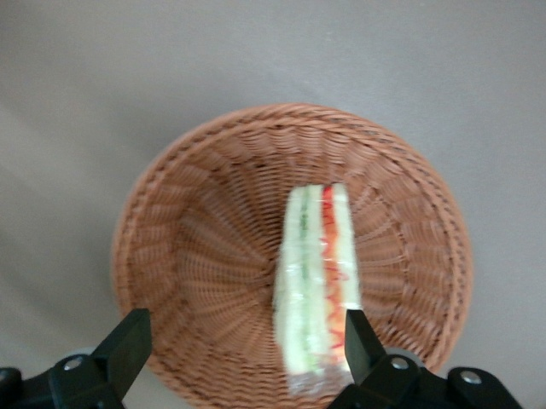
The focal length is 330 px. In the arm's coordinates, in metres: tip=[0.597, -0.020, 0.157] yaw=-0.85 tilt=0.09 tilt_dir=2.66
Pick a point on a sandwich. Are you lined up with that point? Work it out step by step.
Sandwich: pixel (317, 281)
Where the gripper would land: (274, 234)
Gap right in the picture ≈ 0.036 m
Gap up in the picture ≈ -0.010 m
Picture right, in the arm's axes = (cos(yaw), sin(yaw)) = (cos(-0.85), sin(-0.85)) = (0.660, -0.751)
Picture up, in the arm's axes = (-sin(yaw), cos(yaw)) = (0.751, 0.660)
Move = gap right × picture right + gap up × picture up = 0.036 × (0.660, -0.751) + (-0.010) × (0.751, 0.660) = (0.016, -0.034) m
New position = tip + move = (0.597, -0.020) + (0.016, -0.034) = (0.613, -0.054) m
Length of the move = √(0.016² + (-0.034)²) = 0.038 m
Lined up (within 0.02 m)? 0.038 ≥ 0.02, so no
